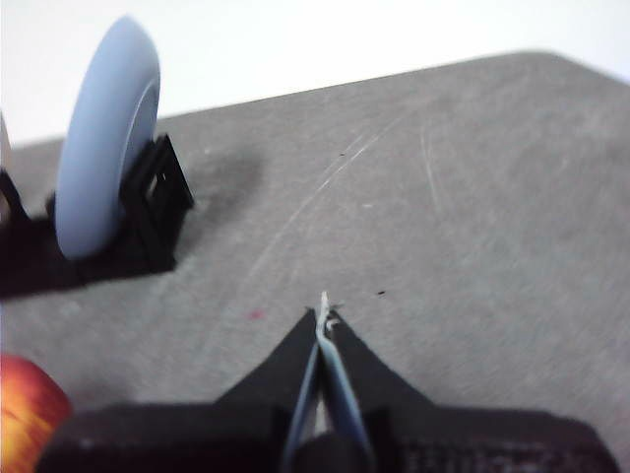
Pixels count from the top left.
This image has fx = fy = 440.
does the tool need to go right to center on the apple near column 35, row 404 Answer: No.
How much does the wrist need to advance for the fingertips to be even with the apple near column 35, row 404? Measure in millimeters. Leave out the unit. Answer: 53
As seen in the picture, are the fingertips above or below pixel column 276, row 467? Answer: Above.
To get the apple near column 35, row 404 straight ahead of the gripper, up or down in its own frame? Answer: down
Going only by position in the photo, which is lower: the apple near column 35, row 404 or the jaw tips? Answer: The apple near column 35, row 404.
